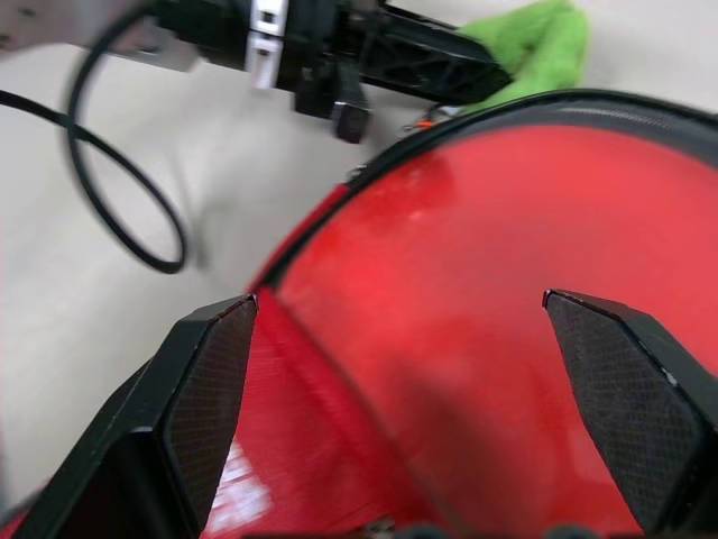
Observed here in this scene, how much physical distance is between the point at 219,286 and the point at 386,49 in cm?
13.9

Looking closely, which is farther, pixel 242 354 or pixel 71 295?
pixel 71 295

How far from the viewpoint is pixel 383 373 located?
15.1 centimetres

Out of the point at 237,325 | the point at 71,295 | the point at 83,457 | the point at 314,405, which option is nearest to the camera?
the point at 83,457

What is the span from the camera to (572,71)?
199 mm

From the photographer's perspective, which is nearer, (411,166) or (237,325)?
(237,325)

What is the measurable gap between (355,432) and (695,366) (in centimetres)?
9.4

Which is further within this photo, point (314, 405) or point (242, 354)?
point (314, 405)

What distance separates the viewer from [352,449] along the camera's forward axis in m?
0.134

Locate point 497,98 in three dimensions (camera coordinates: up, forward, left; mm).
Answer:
(79, 203, -66)

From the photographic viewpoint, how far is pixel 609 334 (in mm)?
79

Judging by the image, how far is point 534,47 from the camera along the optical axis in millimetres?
207

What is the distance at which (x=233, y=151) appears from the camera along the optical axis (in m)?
0.274

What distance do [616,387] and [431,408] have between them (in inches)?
2.93

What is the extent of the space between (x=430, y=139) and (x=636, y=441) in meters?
0.144

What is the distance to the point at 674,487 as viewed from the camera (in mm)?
63

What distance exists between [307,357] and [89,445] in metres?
0.103

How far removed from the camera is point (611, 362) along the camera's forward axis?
78 millimetres

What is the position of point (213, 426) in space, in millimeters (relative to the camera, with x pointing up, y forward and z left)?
(-27, 76, 24)

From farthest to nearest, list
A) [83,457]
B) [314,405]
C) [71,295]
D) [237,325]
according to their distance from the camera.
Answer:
[71,295]
[314,405]
[237,325]
[83,457]

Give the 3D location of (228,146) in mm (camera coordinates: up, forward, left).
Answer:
(77, 276, 78)

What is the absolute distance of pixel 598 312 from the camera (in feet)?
0.274
